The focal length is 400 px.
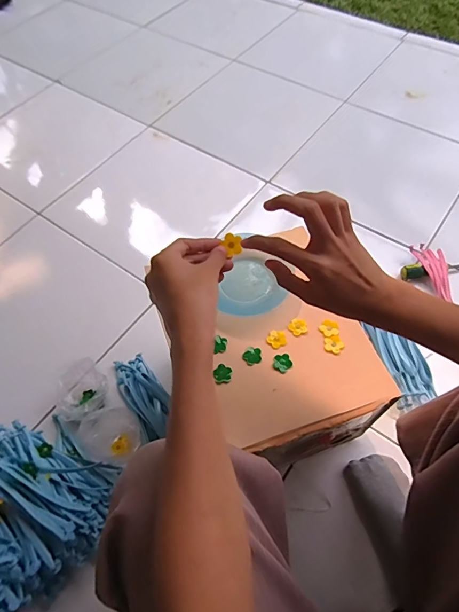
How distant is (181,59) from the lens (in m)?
1.205

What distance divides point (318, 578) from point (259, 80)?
1254 mm

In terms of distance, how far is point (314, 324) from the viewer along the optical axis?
51.0 centimetres

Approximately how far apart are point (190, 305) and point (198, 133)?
1.179 meters

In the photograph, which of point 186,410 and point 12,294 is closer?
point 186,410

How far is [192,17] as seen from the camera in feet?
4.359

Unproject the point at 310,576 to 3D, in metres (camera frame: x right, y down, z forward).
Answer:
(0.116, 0.388, 0.575)

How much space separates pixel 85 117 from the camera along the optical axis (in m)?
1.112

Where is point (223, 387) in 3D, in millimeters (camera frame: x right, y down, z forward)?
(-7, 96, 474)

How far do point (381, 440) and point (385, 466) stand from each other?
0.045 m

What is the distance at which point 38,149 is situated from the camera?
1.062 m

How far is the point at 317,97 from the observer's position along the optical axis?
1.194 meters

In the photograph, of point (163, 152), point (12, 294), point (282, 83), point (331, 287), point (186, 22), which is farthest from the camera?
point (186, 22)

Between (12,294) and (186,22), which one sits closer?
(12,294)

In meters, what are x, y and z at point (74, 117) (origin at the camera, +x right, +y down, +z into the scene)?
(-0.432, -0.526, 1.117)

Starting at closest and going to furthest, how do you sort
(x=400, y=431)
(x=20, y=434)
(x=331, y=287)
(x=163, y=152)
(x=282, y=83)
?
(x=331, y=287) < (x=400, y=431) < (x=20, y=434) < (x=163, y=152) < (x=282, y=83)

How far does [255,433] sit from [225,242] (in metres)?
0.212

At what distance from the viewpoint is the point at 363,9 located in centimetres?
176.7

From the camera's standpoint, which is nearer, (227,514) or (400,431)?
(227,514)

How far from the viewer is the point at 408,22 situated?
5.600 feet

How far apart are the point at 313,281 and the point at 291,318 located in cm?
16.7

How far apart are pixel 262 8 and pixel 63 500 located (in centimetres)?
155.4

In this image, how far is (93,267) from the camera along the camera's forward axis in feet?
2.906
